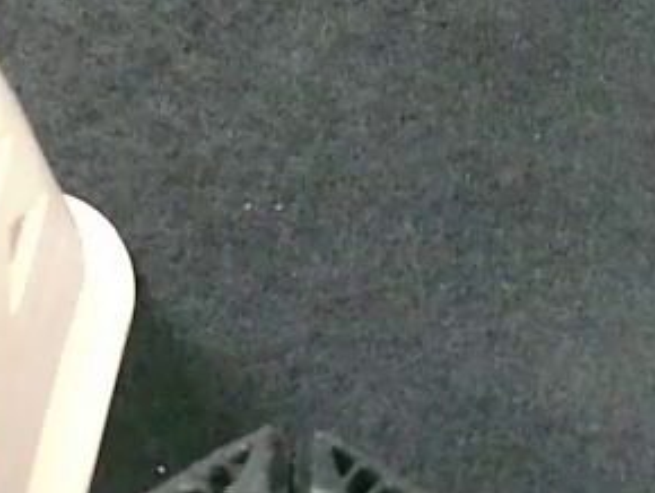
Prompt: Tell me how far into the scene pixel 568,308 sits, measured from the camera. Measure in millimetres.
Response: 168

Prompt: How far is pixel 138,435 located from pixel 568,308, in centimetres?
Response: 7.3

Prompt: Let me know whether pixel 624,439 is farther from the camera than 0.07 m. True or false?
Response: True

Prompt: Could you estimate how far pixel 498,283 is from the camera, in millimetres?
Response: 170

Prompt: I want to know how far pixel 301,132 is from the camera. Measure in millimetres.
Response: 178

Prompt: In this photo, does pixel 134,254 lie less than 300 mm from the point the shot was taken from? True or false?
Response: True

